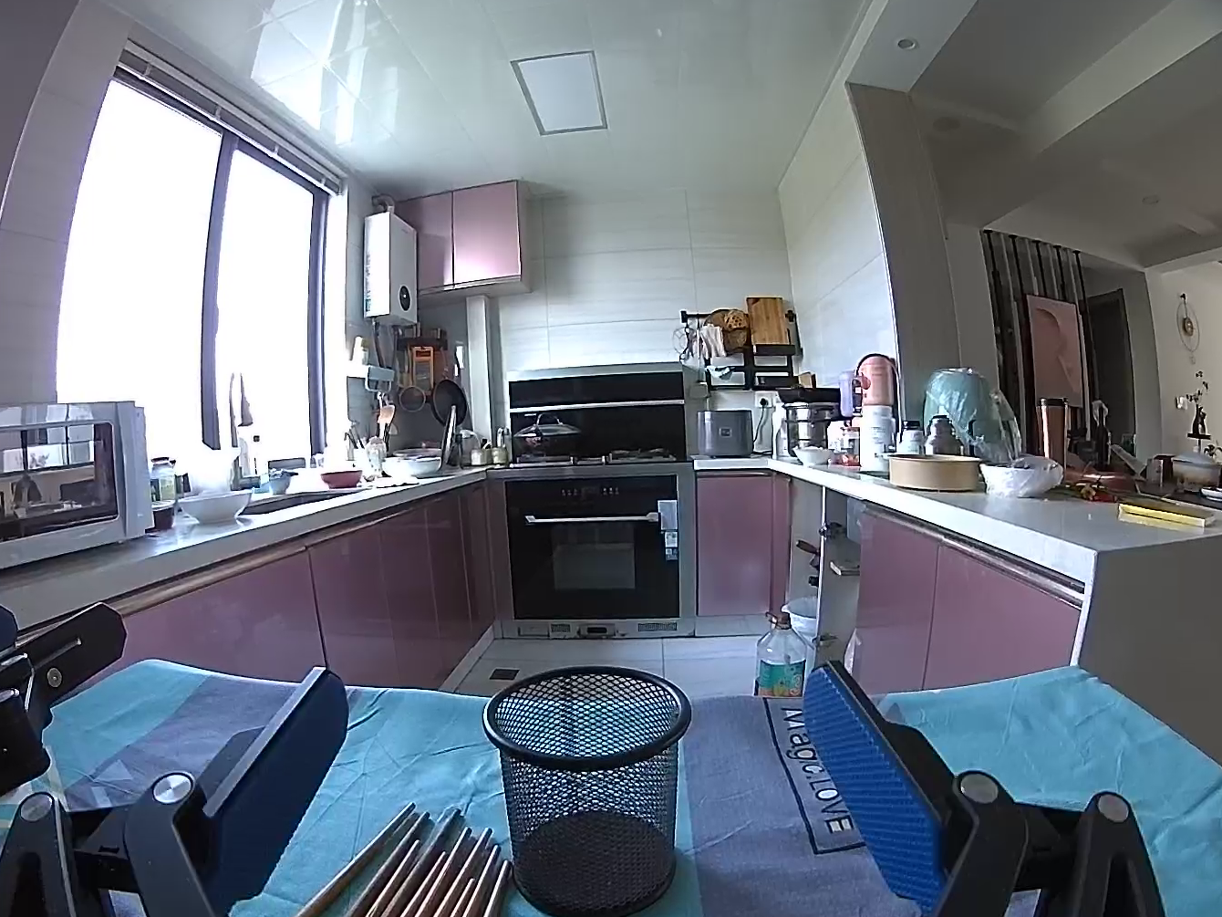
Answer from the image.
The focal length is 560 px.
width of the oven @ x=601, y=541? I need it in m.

That'd be about 0.84 metres.

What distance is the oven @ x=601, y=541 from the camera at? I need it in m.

The camera is 2.49 metres from the oven @ x=601, y=541.

